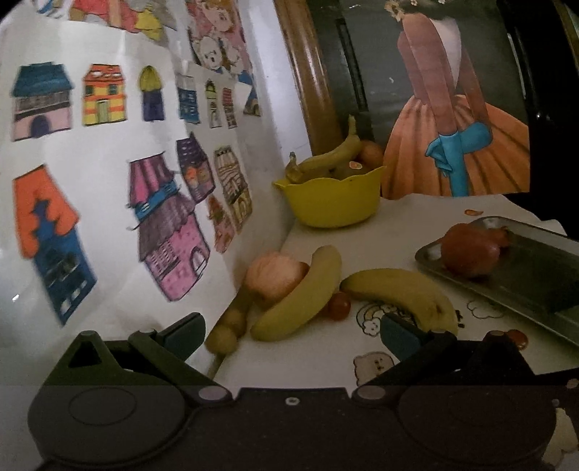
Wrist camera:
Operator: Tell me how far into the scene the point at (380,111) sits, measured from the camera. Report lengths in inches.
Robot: Close to 28.2 inches.
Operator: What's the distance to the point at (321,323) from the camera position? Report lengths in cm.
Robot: About 26.2 centimeters from the camera.
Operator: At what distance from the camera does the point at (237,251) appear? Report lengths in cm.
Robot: Around 30.1 centimeters.
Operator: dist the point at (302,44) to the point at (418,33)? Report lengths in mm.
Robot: Around 436 millimeters.
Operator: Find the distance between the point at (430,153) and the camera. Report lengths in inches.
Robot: I'd say 29.0 inches.
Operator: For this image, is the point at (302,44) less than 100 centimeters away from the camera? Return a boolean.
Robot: True
